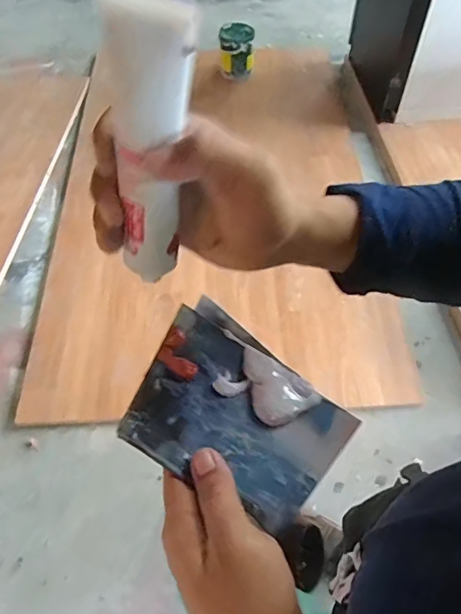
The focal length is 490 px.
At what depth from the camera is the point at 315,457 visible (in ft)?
1.091

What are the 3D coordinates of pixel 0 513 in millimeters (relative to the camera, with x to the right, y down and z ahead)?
(-580, 518, 1301)

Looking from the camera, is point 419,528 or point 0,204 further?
point 0,204

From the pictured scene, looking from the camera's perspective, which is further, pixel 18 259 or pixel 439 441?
pixel 18 259

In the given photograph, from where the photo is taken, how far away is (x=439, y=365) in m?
1.449

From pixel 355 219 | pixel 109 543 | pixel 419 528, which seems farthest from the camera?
pixel 109 543

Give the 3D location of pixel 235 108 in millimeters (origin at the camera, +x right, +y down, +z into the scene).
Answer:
(24, -840, 2013)

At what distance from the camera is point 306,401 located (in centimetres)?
34.1

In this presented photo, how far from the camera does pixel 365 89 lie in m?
2.141

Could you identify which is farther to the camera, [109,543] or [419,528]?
[109,543]

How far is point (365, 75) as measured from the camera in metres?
2.126

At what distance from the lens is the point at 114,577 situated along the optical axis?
1272mm

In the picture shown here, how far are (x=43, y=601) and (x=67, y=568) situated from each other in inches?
3.11

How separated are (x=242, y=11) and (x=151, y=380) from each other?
8.562 feet

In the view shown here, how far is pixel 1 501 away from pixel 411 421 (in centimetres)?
111.1

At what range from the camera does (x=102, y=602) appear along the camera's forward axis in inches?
48.51

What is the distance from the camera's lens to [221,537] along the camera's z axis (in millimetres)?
266

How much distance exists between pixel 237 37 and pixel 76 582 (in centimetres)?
206.8

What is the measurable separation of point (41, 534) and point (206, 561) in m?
1.206

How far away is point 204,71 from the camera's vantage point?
2.084 m

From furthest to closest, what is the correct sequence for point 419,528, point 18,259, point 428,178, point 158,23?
point 428,178 > point 18,259 > point 419,528 > point 158,23

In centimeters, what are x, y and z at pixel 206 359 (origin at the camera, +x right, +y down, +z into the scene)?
(-1.6, 3.6, 34.6)

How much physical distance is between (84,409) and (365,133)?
1.535 m
